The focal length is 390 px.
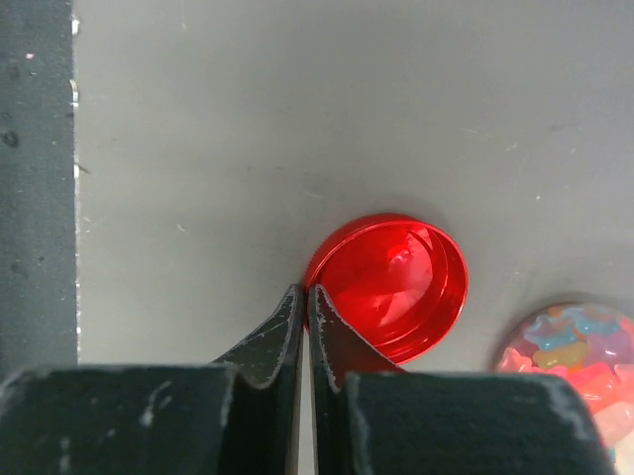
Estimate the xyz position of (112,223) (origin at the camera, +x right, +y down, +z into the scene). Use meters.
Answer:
(-0.067, -0.006, 0.127)

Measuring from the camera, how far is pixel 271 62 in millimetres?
118

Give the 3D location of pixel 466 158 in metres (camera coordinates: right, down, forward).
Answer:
(0.056, -0.031, 0.144)

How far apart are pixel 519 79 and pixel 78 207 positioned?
6.14 inches

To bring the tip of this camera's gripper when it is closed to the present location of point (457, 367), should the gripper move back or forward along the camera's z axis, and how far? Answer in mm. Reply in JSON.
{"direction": "forward", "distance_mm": 37}

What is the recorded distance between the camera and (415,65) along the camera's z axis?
0.418 ft

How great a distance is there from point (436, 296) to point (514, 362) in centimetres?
5.4

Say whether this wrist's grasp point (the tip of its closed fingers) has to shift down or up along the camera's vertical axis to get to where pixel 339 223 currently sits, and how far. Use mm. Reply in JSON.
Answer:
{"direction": "up", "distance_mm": 27}

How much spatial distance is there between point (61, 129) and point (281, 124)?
67 mm

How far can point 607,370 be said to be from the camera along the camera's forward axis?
14.5 cm

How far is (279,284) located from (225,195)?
0.132 ft

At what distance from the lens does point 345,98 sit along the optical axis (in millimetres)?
127

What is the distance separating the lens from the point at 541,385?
0.034 meters

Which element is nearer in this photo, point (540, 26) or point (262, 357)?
point (262, 357)

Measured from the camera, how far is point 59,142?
0.386 ft

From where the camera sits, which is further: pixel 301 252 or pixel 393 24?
pixel 301 252

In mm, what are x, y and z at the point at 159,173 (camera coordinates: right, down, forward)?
(-50, -22, 124)

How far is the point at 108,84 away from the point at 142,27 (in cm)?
1.9

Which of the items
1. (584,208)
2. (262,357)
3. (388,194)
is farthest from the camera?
(584,208)

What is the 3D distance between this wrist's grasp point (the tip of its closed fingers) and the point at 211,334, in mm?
41

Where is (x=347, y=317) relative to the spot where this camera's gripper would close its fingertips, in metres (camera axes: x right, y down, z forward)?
(0.016, 0.011, 0.007)

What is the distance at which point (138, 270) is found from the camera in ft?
0.444

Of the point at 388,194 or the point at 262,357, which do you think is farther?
the point at 388,194

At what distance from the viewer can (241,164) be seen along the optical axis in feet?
0.421

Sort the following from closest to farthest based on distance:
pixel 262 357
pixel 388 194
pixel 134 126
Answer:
pixel 262 357, pixel 134 126, pixel 388 194

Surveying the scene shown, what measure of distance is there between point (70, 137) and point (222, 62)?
0.052 meters

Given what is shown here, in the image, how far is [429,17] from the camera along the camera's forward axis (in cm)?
12.2
